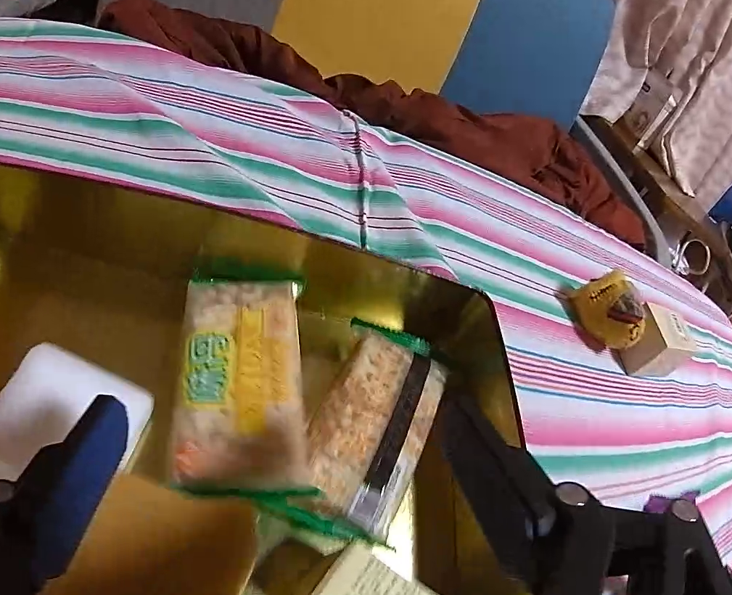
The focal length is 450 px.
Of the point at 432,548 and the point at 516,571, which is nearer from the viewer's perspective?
the point at 516,571

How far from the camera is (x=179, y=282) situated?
20.8cm

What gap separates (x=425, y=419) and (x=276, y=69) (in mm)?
406

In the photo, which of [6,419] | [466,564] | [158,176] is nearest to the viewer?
[6,419]

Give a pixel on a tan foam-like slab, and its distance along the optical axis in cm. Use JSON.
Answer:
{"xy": [170, 575], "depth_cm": 10.6}

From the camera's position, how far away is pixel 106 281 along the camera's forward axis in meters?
0.190

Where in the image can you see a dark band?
(401,416)

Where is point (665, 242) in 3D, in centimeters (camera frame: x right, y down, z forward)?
(62.8, -9.9, 76.3)

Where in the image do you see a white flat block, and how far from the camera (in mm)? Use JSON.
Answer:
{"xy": [54, 408], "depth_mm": 131}

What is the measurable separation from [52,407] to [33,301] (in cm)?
6.7

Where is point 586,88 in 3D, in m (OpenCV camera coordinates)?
(0.584, -0.507, 0.942)

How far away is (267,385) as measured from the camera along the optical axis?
0.172 m

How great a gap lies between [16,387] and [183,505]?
0.081 meters

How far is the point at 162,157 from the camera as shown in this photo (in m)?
0.255

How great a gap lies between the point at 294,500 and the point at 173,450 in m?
0.050

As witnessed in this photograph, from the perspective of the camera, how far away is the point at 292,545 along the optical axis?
16.2 centimetres

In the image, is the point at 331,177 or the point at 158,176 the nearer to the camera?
the point at 158,176

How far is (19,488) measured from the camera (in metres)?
0.061

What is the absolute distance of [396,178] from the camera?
37.2 centimetres

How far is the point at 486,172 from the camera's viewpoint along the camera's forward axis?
0.465m
